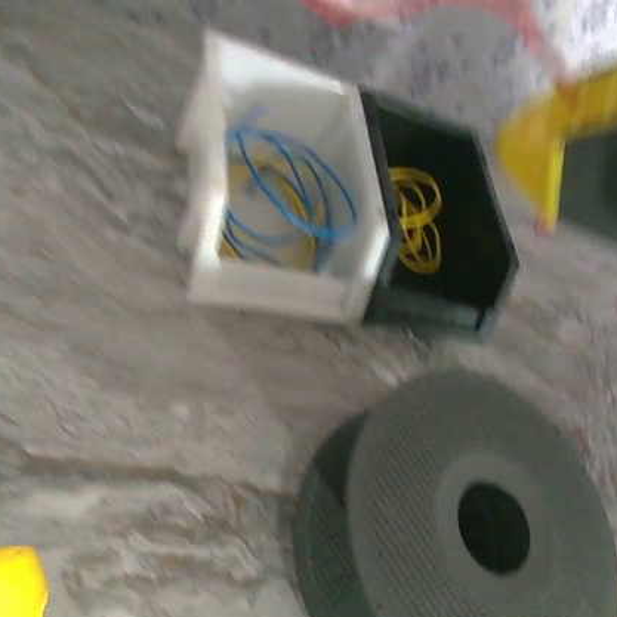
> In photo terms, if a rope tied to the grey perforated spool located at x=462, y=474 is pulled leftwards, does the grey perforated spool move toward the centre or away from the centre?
toward the centre
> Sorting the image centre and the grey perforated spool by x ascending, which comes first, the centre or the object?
the centre
